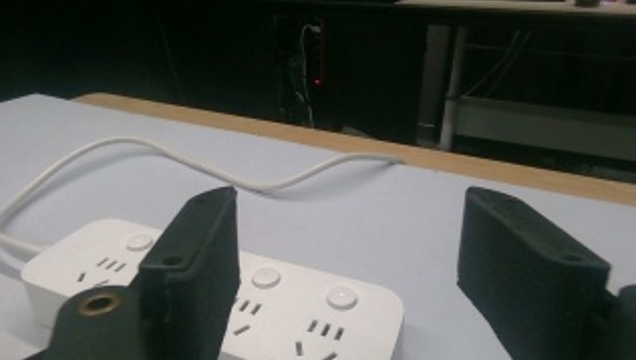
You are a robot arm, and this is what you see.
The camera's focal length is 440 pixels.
Given the spot at (280, 210) and the spot at (365, 157), return the one farther from the camera. -> The spot at (365, 157).
In three-dimensional space, how far apart are the spot at (401, 85) and the spot at (3, 222), in centimeters? Roughly is fine. -> 161 centimeters.
Depth difference? the spot at (482, 53) vs. the spot at (75, 13). Use centimeters. Roughly is fine. -> 64 centimeters.
What's the straight distance from the spot at (280, 210) over to the spot at (75, 13), in centimeters? Roughly is fine. -> 105 centimeters.
